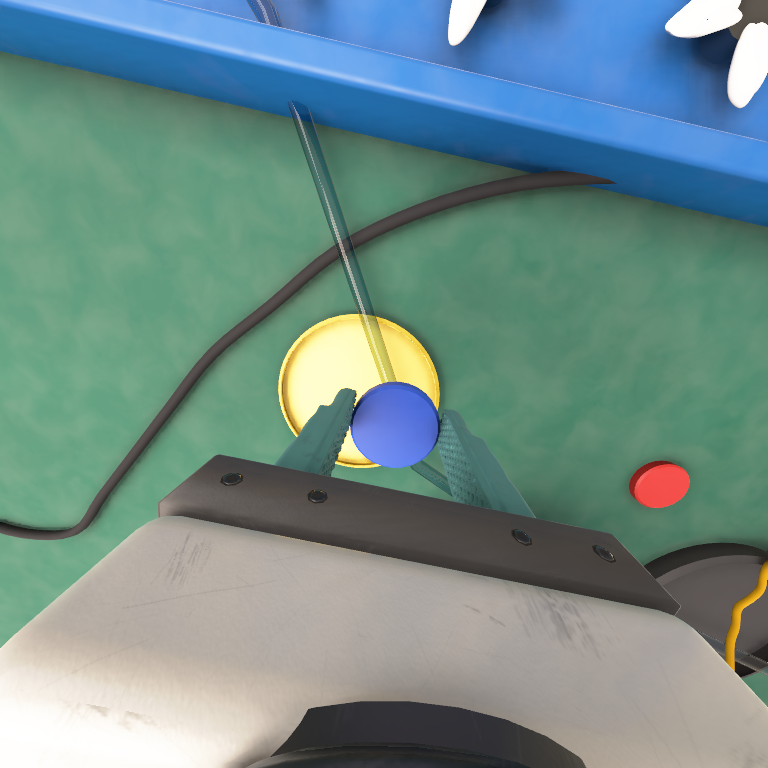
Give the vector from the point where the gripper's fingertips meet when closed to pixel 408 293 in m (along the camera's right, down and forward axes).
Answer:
(0.016, -0.114, 0.091)

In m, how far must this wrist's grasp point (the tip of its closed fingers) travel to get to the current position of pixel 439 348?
0.131

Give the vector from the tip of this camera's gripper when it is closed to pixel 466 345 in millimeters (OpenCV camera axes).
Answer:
(79, -63, 103)

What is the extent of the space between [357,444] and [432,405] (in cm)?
5.6

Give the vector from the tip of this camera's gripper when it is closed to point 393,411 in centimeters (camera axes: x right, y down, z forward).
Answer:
(-0.3, -0.4, -1.1)

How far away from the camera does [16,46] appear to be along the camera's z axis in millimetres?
220

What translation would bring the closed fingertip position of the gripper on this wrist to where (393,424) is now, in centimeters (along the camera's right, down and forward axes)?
(-0.3, 0.5, -0.9)

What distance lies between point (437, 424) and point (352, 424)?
0.182 feet

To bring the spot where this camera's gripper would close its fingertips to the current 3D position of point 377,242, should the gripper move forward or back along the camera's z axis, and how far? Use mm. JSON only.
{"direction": "forward", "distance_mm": 79}

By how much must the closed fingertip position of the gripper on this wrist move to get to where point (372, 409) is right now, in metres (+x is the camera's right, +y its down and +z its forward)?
(-0.016, -0.005, -0.011)

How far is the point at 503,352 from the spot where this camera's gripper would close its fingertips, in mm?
167

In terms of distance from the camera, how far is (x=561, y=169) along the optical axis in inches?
8.89

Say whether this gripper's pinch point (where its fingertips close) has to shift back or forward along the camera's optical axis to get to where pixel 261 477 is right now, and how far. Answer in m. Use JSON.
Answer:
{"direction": "back", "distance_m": 0.117}

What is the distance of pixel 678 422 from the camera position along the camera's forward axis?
30.2 cm

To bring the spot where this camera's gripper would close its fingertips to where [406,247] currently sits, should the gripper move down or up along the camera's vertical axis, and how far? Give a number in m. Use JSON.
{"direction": "up", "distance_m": 0.155}

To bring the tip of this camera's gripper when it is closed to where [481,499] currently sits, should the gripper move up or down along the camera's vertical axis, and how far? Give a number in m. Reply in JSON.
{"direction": "down", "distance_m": 0.022}

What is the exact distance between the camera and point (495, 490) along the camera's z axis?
0.100 m

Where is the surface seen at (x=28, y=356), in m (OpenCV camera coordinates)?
(-0.411, -0.032, 0.311)

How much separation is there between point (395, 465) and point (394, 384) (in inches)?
2.23

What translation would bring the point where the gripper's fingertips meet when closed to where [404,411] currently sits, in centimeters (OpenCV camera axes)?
(0.4, -0.4, -1.2)
